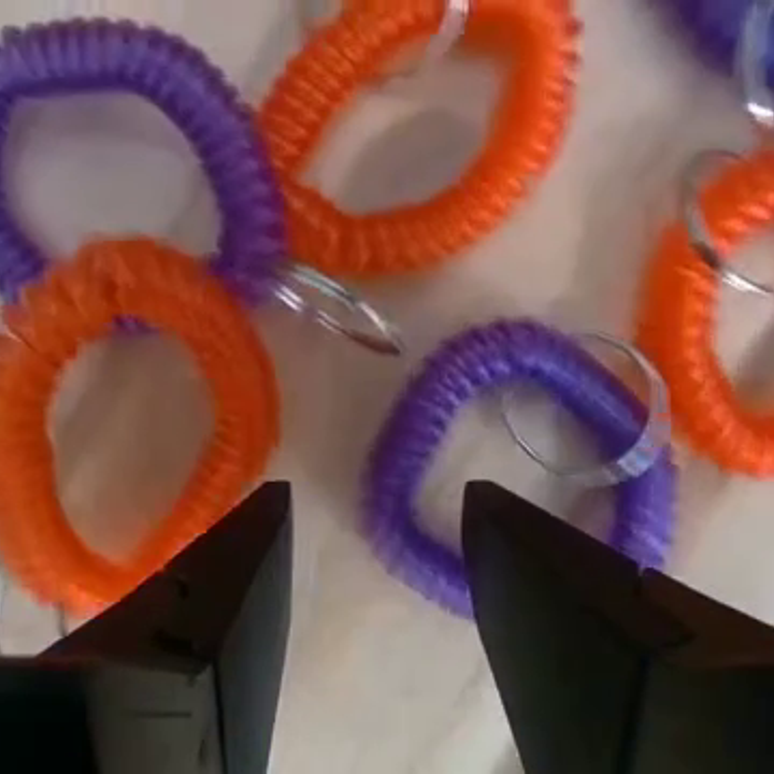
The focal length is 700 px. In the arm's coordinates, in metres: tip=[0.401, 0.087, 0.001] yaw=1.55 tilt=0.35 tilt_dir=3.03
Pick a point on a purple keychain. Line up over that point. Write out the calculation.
Purple keychain: pixel (514, 465)
Where the gripper would land: (387, 503)
Gap right in the image: about 0.023 m
Gap up in the image: about 0.004 m
Image right, in the arm's axes = (cos(yaw), sin(yaw)) = (cos(1.55), sin(1.55)) = (0.021, 1.000)
Image up, in the arm's axes = (-sin(yaw), cos(yaw)) = (-1.000, 0.021)
Move = gap right * image right + gap up * image up = 0.023 * (0.021, 1.000) + 0.004 * (-1.000, 0.021) = (-0.004, 0.023) m
Target = tip + move = (0.401, 0.087) + (-0.004, 0.023) = (0.397, 0.110) m
Length of the move = sqrt((-0.004)^2 + 0.023^2) = 0.023 m
Lined up to begin with (within 0.02 m)? 0.023 >= 0.02, so no
